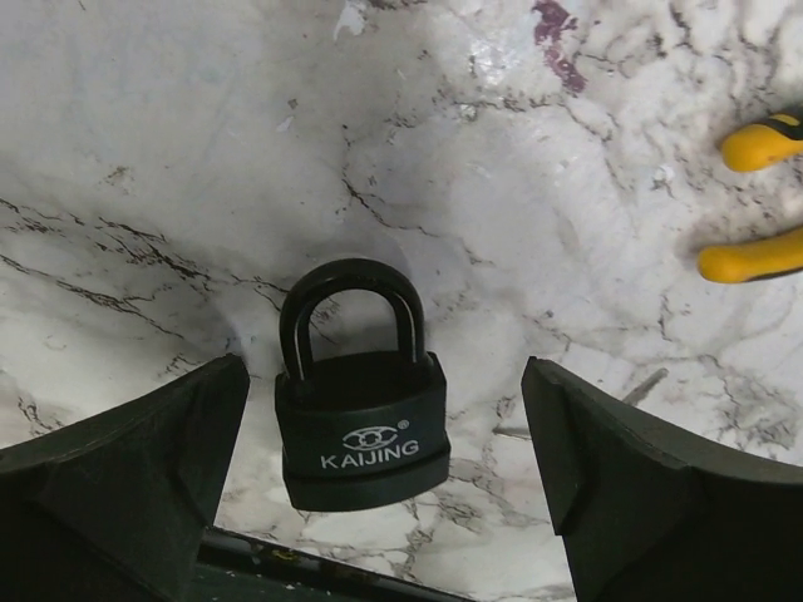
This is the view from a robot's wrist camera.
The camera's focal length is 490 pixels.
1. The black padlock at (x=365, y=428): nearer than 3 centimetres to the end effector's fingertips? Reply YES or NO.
YES
